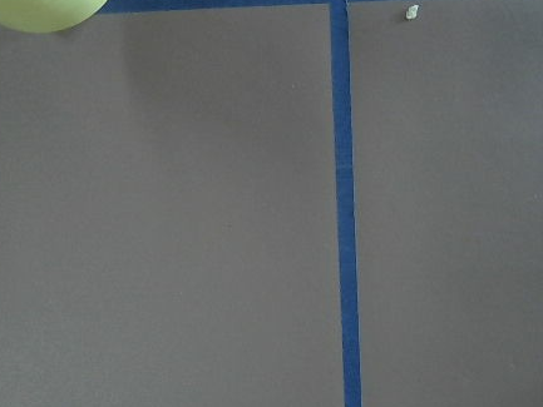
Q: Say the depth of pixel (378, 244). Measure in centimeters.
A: 32.5 cm
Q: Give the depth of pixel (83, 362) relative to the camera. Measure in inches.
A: 13.5 in
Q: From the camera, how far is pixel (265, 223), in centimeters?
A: 32.7 cm
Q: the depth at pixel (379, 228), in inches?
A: 12.8 in
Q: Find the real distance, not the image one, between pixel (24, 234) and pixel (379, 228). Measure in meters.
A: 0.199 m
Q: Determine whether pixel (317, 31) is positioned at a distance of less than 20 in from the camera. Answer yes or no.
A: yes
